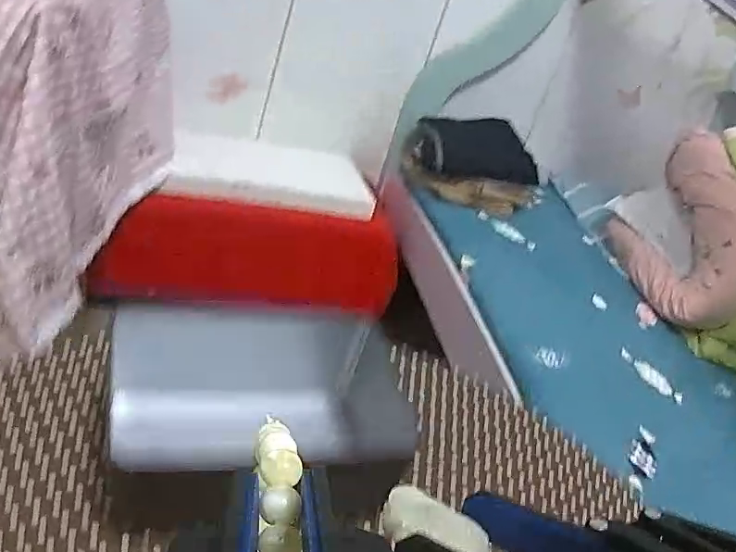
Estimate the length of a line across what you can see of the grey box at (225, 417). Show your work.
Real span ≈ 14.3 cm
Endpoints: (109, 413), (418, 426)
Span in the image = √((418 - 109)² + (426 - 413)²) = 309 px
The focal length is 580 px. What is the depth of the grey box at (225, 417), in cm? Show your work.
Distance from the camera = focal length × real span / span in the image = 580 × 14.3 / 309 = 26.8 cm
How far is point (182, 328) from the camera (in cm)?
29.1
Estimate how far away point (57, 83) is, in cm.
71.8
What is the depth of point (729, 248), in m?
1.060
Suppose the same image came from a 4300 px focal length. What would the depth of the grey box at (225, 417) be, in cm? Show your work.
Distance from the camera = focal length × real span / span in the image = 4300 × 14.3 / 309 = 199.0 cm
